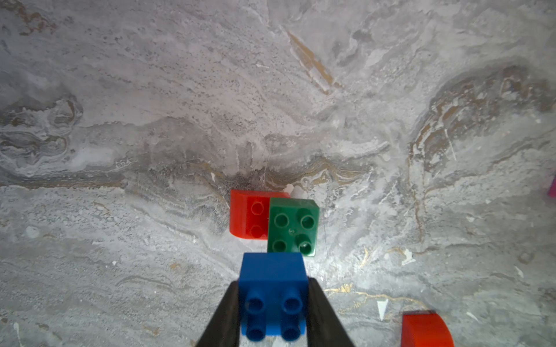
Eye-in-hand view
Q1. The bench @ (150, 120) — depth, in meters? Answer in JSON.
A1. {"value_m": 0.150}

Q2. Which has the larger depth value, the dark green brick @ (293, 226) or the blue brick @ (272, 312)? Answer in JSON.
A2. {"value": "dark green brick"}

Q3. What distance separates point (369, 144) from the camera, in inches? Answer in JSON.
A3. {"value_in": 6.1}

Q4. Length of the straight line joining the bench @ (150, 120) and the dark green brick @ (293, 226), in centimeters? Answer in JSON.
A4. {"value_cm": 13.1}

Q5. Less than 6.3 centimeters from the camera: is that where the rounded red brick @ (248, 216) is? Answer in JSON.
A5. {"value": false}

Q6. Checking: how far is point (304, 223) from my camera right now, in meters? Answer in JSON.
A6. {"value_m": 0.123}

